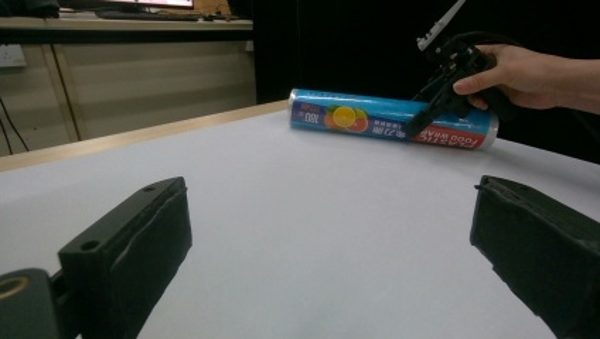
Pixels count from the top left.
Prompt: At what distance from the camera does pixel [106, 110] appear? I need it in mm.
Response: around 1389 millimeters

Prompt: I want to know how far pixel [106, 110] is from pixel [370, 103]. I need it in mm.
Response: around 1368 millimeters

Prompt: ok so pixel [546, 311] and pixel [20, 240], which one is further away from the camera in this shot
Response: pixel [20, 240]

Prompt: Pixel [537, 264] is how far from the camera? I need it in mm.
Response: around 71 millimeters

Prompt: the depth at pixel [552, 156]? I need it in mm.
Response: around 457 millimeters

Prompt: Would you say pixel [375, 283] is behind pixel [370, 103], depth-wise, from the camera's view? Answer yes or no.
Response: no

Prompt: If you stretched a string from pixel [20, 240] straight to pixel [537, 264], how long would it be? I need it in mm.
Response: around 314 millimeters

